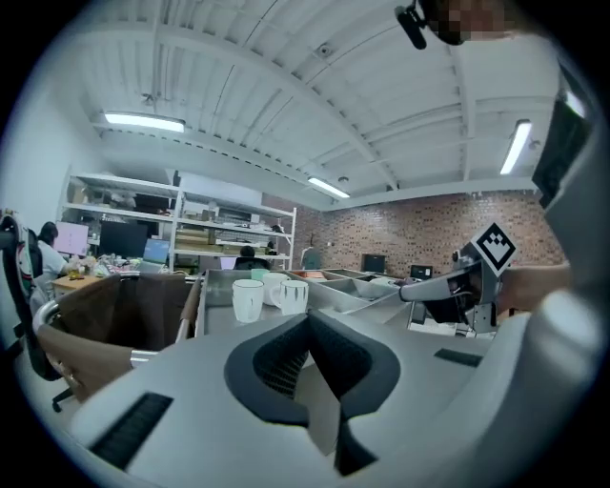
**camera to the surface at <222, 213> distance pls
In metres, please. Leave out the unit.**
6.24

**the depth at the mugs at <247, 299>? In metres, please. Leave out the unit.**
0.29

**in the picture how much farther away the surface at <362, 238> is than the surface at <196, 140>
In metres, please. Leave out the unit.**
1.84

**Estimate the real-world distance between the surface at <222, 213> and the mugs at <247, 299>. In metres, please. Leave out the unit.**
7.30

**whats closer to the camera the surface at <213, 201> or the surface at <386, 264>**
surface at <213, 201>

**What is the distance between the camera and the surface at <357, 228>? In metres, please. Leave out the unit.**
3.65

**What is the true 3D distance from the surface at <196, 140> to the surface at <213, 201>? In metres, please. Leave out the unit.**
1.08

